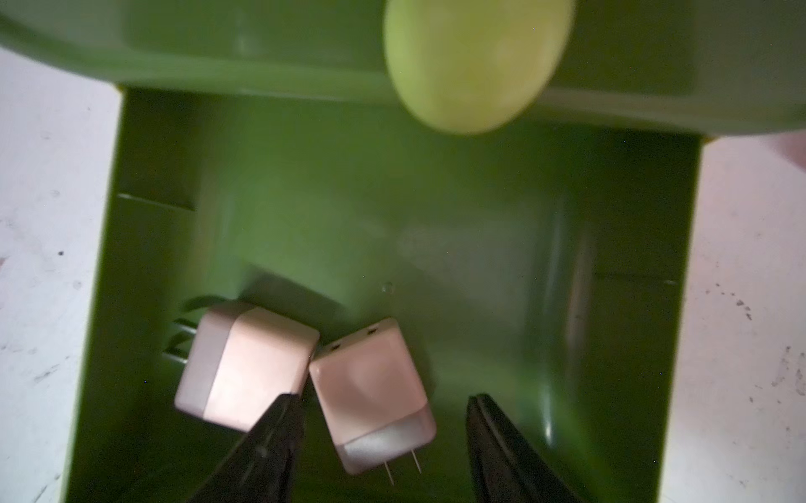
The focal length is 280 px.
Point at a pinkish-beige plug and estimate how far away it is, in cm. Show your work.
Location: (370, 383)
Edges: (327, 426), (423, 386)
Size in pixels = √((423 − 327)² + (426 − 386)²) = 104 px
Actual size ≈ 4.0 cm
Distance = focal length × actual size ÷ size in pixels = 280 × 4.0 ÷ 104 = 10.8 cm
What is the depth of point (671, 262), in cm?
9.9
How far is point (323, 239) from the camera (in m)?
0.139
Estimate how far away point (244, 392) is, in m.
0.112
